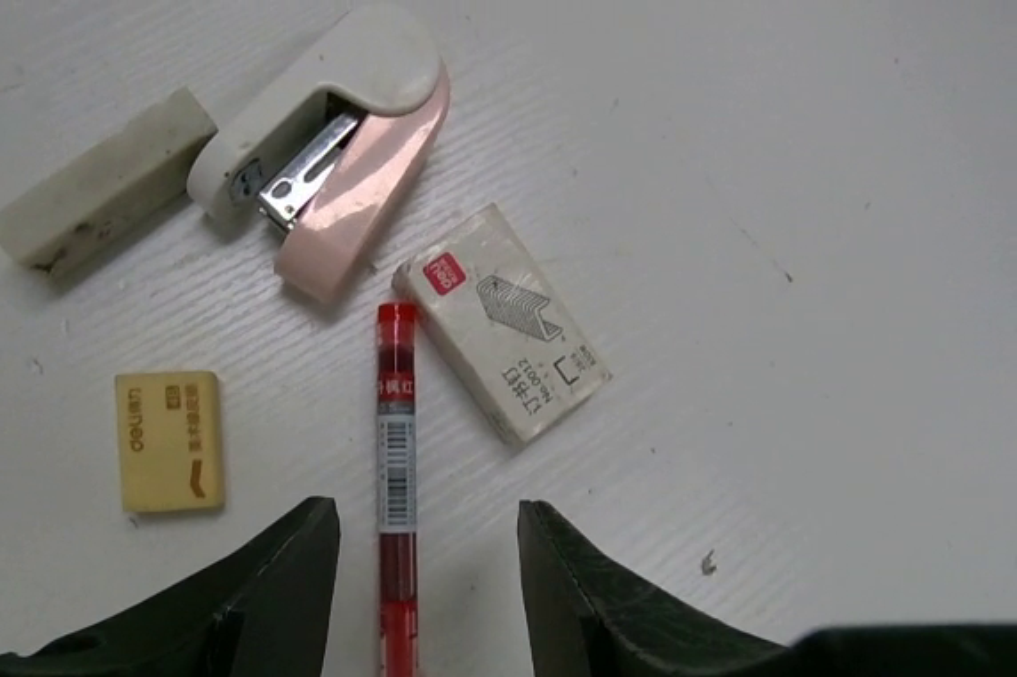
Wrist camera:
Which side of the pink stapler is the inner side, facing the yellow eraser, in the image, right or left?
A. left B. right
A
If the yellow eraser were pushed sideways toward the image's middle, would it go right or left?
A. right B. left
A
If a spotlight crossed the photo starting at the left edge, would it light the pink stapler before or after lighting the centre?
A. before B. after
A
